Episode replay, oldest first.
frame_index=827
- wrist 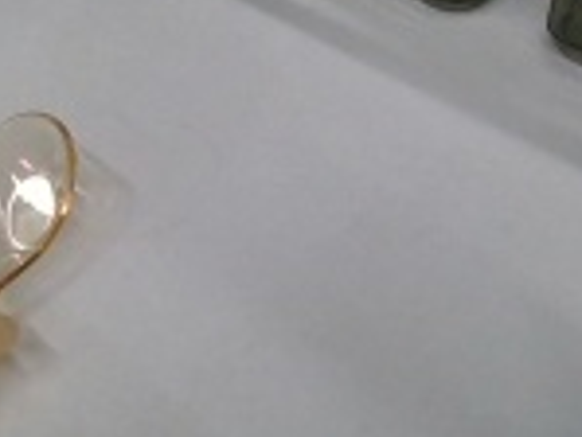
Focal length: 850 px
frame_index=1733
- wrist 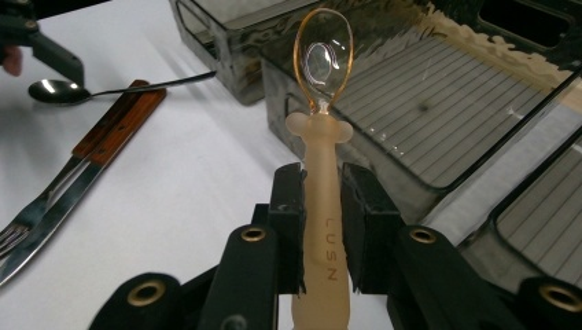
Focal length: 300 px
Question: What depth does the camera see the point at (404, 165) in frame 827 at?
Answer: around 19.7cm

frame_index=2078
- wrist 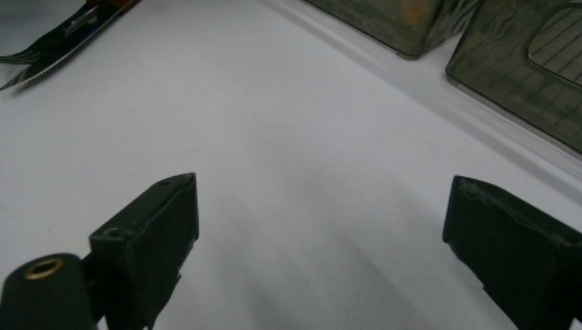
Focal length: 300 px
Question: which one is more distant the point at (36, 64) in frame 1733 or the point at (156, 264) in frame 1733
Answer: the point at (36, 64) in frame 1733

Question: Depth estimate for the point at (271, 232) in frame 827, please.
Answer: around 18.6cm

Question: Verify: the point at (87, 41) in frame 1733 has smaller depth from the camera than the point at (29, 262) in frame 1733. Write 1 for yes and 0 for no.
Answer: 0

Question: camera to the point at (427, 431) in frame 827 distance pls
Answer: around 15.2cm

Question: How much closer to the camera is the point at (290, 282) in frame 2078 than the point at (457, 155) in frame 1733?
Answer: 12.7cm

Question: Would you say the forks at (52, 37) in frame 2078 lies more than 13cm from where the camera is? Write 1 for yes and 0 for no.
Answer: 1

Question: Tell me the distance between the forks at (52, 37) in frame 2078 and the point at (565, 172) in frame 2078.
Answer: around 33.0cm

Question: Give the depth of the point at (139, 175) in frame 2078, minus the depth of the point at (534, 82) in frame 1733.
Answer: -14.8cm

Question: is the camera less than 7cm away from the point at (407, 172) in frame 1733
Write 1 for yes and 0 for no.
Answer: 0

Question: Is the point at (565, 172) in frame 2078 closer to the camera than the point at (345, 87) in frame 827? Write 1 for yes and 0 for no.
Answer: 1

